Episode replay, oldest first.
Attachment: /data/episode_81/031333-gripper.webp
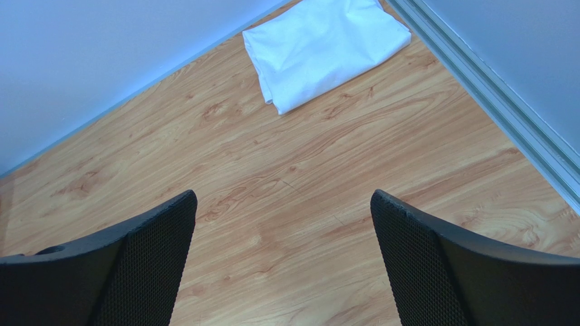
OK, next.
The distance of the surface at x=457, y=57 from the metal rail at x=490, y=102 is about 9.0 cm.
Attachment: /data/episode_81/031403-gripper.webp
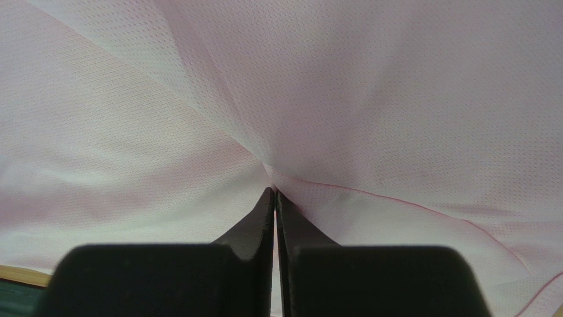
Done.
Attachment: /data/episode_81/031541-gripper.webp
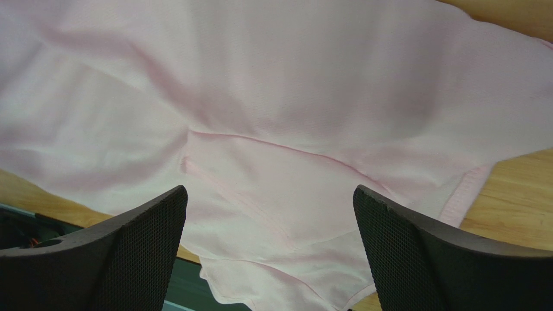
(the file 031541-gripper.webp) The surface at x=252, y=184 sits 26.4 cm from the camera.
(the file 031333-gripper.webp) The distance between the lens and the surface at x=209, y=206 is 46.6 cm.
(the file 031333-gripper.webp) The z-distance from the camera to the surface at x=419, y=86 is 41.7 cm.
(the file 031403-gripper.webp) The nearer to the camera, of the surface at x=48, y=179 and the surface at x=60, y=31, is the surface at x=60, y=31.
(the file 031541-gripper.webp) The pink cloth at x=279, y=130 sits 22.4 cm from the camera.
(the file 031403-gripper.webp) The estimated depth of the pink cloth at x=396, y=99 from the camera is 11.5 cm.
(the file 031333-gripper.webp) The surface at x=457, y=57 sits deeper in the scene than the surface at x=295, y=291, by 6.3 cm.
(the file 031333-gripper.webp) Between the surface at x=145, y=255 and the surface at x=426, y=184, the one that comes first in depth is the surface at x=145, y=255.
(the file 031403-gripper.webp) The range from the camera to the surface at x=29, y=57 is 12.1 cm.
